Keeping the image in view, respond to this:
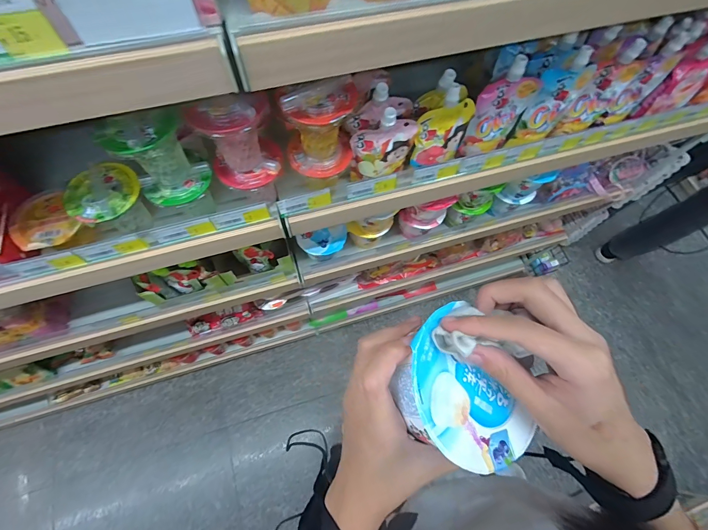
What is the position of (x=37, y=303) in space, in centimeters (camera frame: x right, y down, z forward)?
(-57.6, 7.1, 60.9)

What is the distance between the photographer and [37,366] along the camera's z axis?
0.839 m

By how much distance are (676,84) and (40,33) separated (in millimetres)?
791

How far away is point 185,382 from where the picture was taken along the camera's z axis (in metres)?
1.282

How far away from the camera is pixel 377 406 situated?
212 millimetres

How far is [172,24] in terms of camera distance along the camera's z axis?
0.245 metres

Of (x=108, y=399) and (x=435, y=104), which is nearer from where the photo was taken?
(x=435, y=104)

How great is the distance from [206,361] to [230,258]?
69.9 cm

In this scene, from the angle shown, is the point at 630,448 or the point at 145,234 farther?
the point at 145,234

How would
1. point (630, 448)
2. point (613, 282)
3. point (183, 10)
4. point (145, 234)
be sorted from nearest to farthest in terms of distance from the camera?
point (630, 448), point (183, 10), point (145, 234), point (613, 282)

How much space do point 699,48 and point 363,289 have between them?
0.819m

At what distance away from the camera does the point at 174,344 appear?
39.48 inches

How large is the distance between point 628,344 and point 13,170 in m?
1.991

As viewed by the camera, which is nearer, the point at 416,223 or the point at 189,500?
the point at 416,223

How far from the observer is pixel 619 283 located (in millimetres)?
1536

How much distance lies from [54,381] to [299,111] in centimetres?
102.4

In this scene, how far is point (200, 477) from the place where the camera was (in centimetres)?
116.3

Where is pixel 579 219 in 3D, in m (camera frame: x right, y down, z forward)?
(0.727, -0.147, 1.080)

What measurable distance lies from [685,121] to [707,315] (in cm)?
142.7

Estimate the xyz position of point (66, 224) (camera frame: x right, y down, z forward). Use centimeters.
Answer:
(-37.3, -5.3, 43.5)

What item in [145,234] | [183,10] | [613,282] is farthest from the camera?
[613,282]

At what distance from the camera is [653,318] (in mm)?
1477

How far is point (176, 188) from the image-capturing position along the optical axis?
0.429 metres
